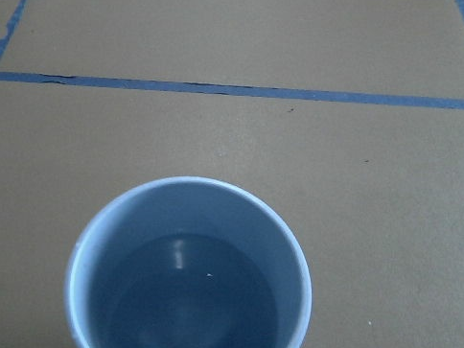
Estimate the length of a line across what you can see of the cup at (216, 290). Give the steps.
True span: about 7.9 cm
Endpoints: (64, 290), (311, 290)
Span in the image = 311 - 64 = 247 px
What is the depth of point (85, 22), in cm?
39.3
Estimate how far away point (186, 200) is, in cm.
17.2
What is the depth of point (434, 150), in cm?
30.5
